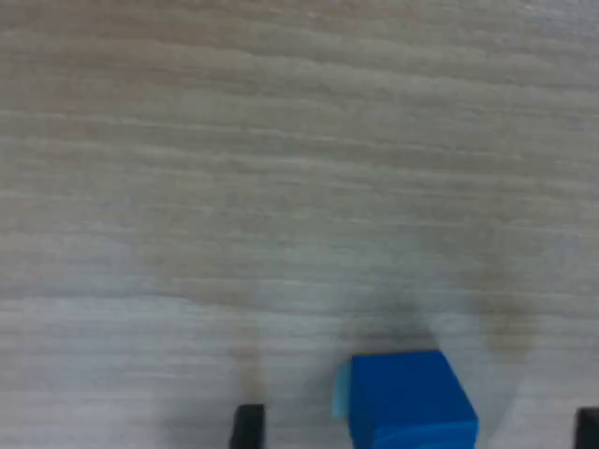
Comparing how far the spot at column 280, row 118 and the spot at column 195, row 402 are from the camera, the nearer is the spot at column 280, row 118.
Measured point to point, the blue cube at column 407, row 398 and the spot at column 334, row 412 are 29 millimeters apart.
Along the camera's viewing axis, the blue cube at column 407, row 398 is 140 millimeters out.
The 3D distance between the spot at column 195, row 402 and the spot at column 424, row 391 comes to 61 millimeters.
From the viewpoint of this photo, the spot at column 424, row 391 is 142 millimeters away.
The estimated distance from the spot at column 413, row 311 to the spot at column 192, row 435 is 70 millimeters.
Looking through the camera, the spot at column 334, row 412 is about 162 millimeters away.
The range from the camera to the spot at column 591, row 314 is 157 millimeters.
